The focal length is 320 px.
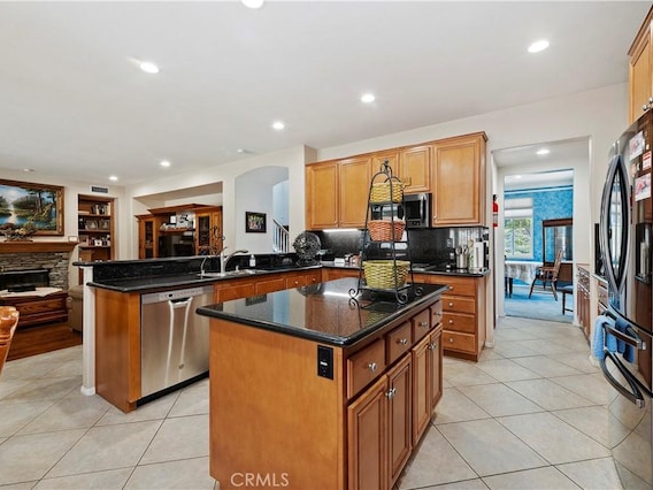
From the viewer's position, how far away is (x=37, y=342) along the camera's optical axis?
413 cm

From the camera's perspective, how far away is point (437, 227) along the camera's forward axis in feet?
12.8

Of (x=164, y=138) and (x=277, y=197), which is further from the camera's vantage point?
(x=277, y=197)

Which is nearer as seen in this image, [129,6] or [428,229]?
[129,6]

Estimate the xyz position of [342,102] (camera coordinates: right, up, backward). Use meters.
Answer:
(0.17, 1.55, -3.47)

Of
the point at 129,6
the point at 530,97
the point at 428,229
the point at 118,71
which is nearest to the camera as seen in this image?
the point at 129,6

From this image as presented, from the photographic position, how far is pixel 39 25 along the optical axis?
7.20ft

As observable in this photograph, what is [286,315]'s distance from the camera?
4.76 ft

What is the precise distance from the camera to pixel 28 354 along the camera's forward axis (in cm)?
365

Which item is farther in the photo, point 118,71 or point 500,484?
point 118,71

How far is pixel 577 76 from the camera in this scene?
2943 mm

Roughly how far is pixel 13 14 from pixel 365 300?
2.90m

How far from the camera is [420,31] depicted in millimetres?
2268

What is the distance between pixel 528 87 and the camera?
10.4 feet

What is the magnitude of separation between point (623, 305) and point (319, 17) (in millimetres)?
2420

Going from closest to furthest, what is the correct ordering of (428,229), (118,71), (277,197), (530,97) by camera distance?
(118,71) < (530,97) < (428,229) < (277,197)

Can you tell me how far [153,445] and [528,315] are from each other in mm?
5560

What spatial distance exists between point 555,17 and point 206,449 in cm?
364

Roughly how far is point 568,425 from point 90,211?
9.88 m

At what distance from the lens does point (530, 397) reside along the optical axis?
259 cm

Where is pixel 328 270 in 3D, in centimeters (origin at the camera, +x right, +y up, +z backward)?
(3, -37, -453)

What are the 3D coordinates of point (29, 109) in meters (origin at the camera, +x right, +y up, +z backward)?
(-3.37, 1.53, -3.63)

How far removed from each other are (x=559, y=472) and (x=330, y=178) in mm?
3962
